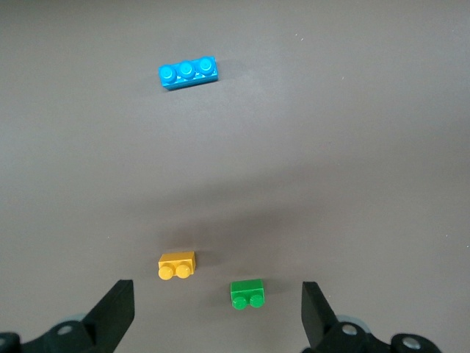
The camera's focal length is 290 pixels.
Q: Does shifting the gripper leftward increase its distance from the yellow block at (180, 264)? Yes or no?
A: No
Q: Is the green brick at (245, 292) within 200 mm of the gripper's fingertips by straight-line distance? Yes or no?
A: No
